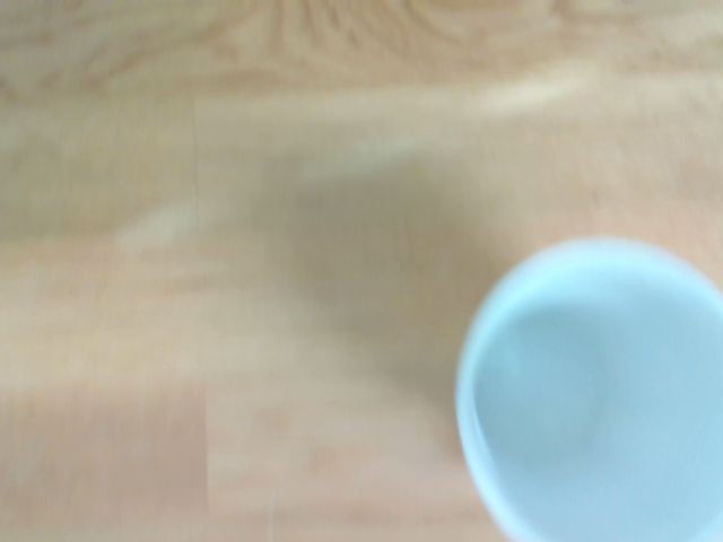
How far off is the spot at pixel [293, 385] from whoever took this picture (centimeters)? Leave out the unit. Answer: 25.5
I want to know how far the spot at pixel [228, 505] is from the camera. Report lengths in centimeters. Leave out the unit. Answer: 25.1
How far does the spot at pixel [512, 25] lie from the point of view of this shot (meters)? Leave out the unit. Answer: 0.267
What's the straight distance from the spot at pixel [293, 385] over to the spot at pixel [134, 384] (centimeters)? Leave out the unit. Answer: 5.8
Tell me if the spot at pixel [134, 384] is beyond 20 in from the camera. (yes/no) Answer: No
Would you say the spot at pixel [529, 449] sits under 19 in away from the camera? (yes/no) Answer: Yes
